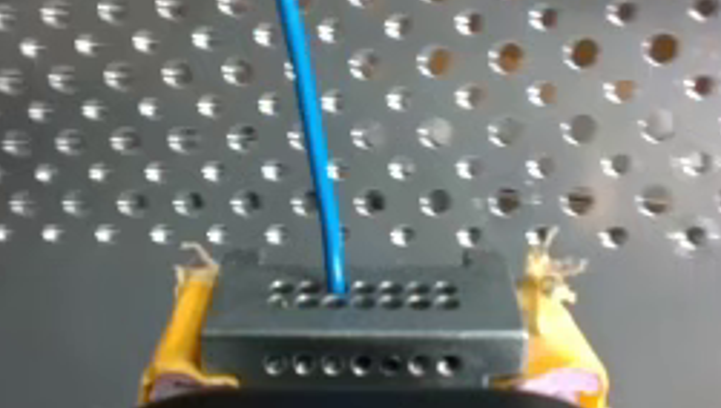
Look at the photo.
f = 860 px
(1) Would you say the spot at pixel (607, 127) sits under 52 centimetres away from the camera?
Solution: yep
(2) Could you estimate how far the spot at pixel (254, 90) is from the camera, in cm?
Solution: I'd say 26.0 centimetres.
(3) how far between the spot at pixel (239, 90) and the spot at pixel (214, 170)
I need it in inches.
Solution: It's about 1.1 inches.
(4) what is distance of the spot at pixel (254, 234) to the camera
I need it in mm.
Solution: Close to 267 millimetres.
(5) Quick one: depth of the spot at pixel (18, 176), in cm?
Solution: It's about 28.8 centimetres away.
